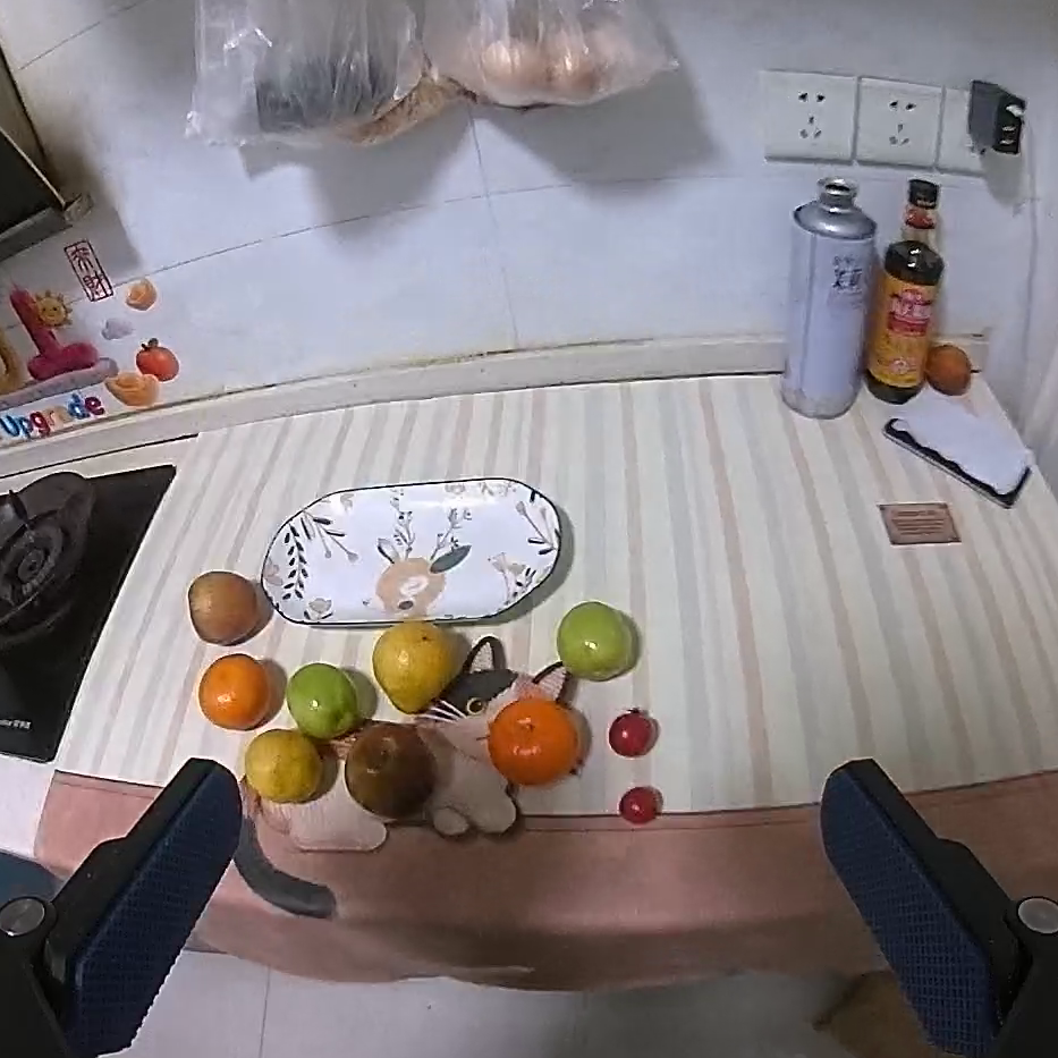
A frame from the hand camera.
the green apple seen at (x=594, y=635) observed depth: 508 millimeters.
depth of the orange seen at (x=532, y=743): 463 millimeters.
the orange seen at (x=532, y=743) est. width: 63 millimeters.
the flowered oval plate observed depth: 629 millimeters.
